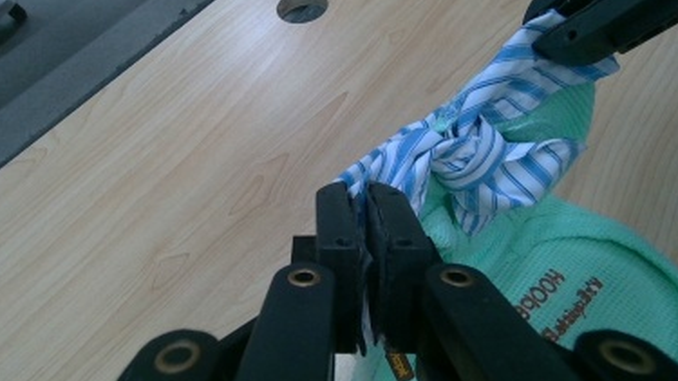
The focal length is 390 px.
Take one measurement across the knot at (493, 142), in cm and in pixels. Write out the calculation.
Real size ≈ 4.3 cm
Opposite edges: (455, 96), (539, 198)
Size in pixels = √((539 - 455)² + (198 - 96)²) = 132 px
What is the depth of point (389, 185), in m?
0.110
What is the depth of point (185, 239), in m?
0.268
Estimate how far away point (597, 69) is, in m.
0.135
